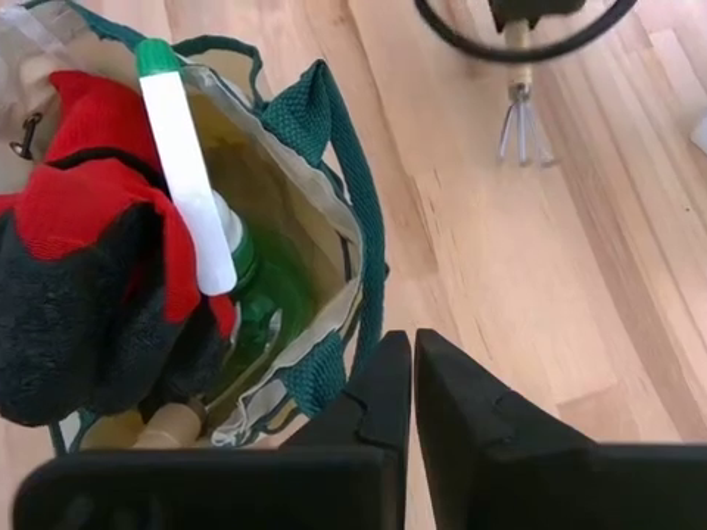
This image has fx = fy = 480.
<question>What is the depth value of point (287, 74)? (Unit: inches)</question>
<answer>14.1 in.</answer>
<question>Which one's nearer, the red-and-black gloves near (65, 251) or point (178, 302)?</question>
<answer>The red-and-black gloves near (65, 251).</answer>
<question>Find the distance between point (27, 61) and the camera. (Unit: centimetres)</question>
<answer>20.8 cm.</answer>
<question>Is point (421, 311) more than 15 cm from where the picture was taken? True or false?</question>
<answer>True.</answer>
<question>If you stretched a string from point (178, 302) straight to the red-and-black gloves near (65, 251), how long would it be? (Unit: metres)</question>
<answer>0.032 m.</answer>
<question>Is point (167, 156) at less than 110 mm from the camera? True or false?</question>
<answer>False.</answer>
